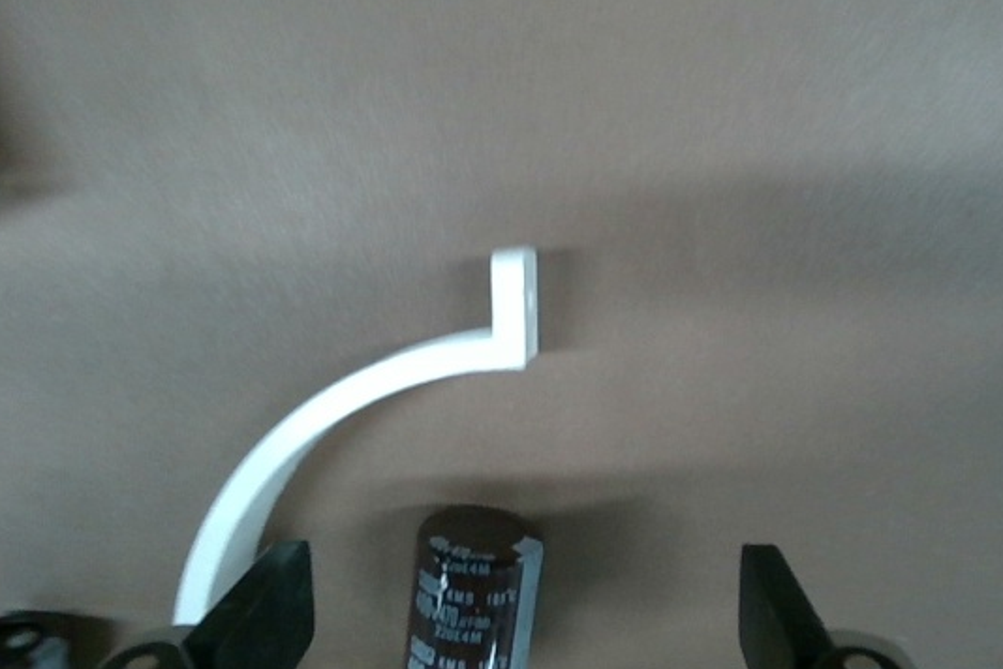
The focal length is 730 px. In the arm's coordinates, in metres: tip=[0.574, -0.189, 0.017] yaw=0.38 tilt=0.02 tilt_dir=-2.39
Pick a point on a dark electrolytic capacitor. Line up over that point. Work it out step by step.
Dark electrolytic capacitor: at (470, 621)
Going straight down, the gripper lands at: (525, 583)
Gap right in the image: about -0.012 m
Gap up in the image: about -0.007 m
Image right, in the arm's axes = (cos(yaw), sin(yaw)) = (cos(0.38), sin(0.38)) = (0.929, 0.371)
Image up, in the arm's axes = (-sin(yaw), cos(yaw)) = (-0.371, 0.929)
Move = gap right * image right + gap up * image up = -0.012 * (0.929, 0.371) + (-0.007) * (-0.371, 0.929) = (-0.009, -0.011) m
Goal = tip + move = (0.574, -0.189) + (-0.009, -0.011) = (0.565, -0.200) m
Length of the move = sqrt((-0.009)^2 + (-0.011)^2) = 0.014 m
Lined up to begin with (within 0.02 m)? 0.014 < 0.02, so yes
